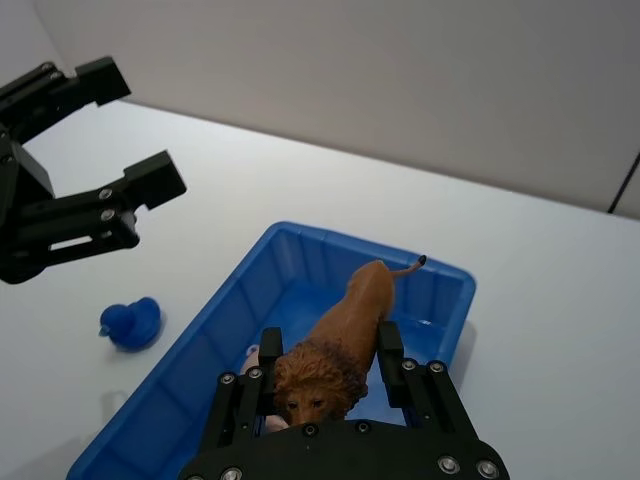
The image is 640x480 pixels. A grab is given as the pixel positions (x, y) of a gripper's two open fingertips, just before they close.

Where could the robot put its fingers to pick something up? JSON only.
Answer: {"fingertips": [[103, 352], [160, 296]]}

